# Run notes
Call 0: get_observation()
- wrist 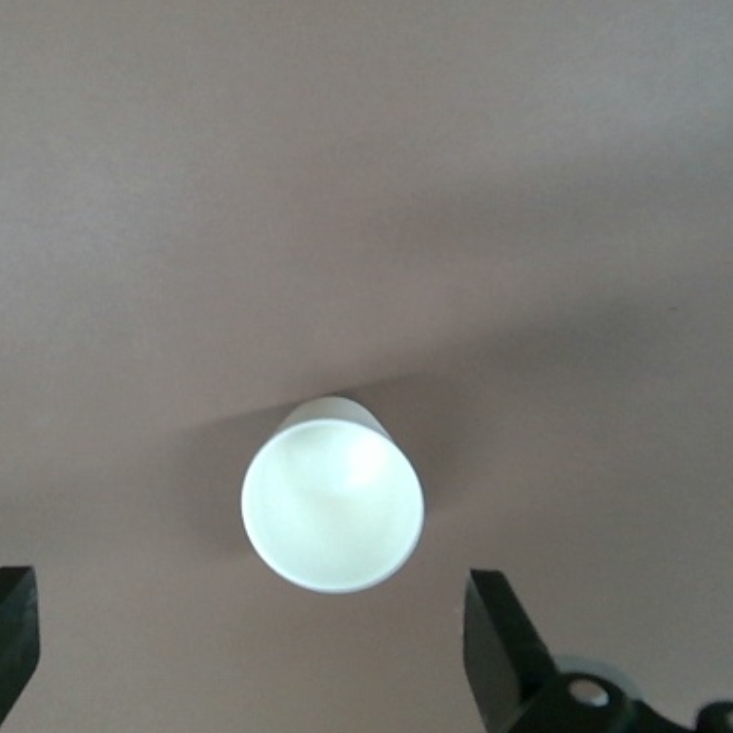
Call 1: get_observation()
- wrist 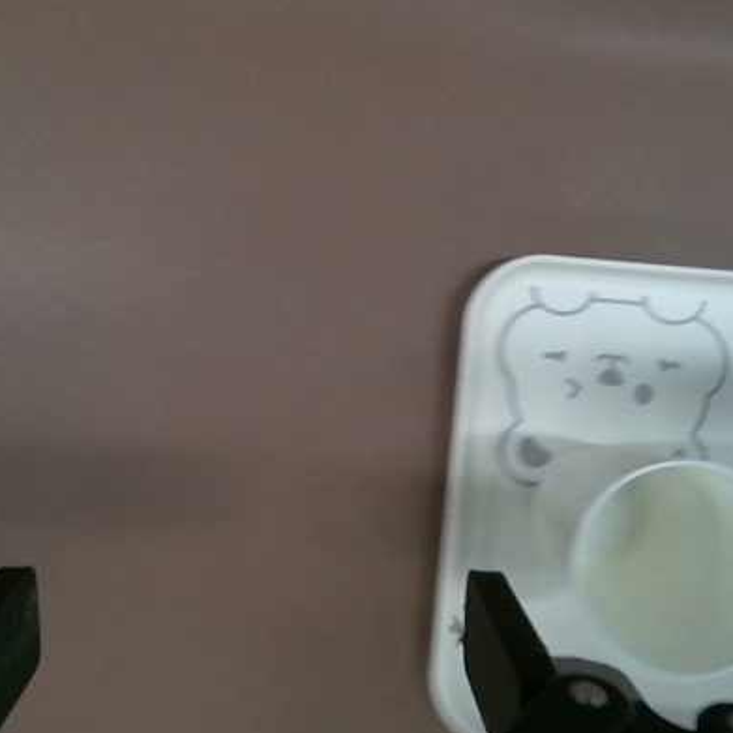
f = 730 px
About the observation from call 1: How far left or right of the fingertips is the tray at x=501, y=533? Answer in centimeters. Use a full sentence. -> I need to move sideways to line up with the tray at x=501, y=533, and the move is 10.3 cm right.
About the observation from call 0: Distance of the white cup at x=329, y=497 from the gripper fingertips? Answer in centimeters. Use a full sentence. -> Measured from the fingertips, the white cup at x=329, y=497 is 22.6 cm away.
